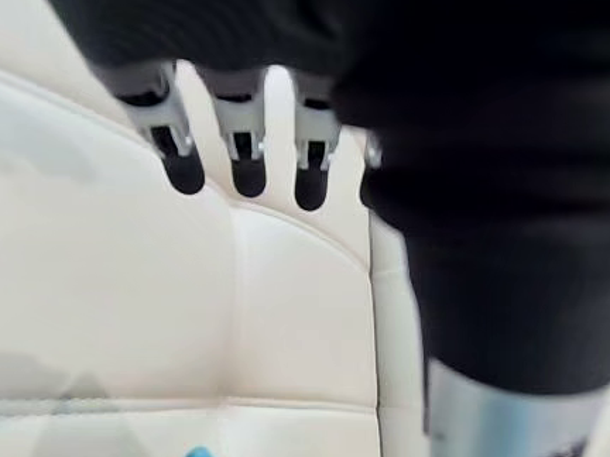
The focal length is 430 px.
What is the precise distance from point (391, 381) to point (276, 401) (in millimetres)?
213

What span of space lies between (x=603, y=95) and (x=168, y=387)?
298 millimetres

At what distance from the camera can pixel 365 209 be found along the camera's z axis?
621mm

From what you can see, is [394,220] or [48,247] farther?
[48,247]

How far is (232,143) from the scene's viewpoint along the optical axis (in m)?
0.179

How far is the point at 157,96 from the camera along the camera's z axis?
0.372 feet

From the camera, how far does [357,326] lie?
20.71 inches

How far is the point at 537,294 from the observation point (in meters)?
0.056

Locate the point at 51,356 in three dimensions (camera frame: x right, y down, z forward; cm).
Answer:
(-14.3, 7.2, 23.1)

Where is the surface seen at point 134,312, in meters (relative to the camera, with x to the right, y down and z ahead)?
(-0.115, 0.057, 0.281)

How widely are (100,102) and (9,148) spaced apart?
7.4cm

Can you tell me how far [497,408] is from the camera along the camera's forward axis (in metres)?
0.064

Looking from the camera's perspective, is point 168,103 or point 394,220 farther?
point 168,103

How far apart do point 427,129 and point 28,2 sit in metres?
0.323

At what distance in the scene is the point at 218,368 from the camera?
32.6 centimetres

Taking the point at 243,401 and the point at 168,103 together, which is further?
the point at 243,401

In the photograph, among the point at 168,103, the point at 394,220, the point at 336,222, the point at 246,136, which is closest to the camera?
the point at 394,220

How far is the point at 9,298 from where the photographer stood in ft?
0.736

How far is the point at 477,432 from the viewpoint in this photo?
68 mm

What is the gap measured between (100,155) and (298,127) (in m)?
0.187

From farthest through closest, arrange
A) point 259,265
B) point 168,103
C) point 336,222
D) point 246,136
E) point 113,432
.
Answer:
point 336,222
point 259,265
point 113,432
point 246,136
point 168,103

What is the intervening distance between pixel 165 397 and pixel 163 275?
0.086 meters

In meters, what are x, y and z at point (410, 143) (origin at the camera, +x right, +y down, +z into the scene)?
(0.014, -0.011, 0.058)
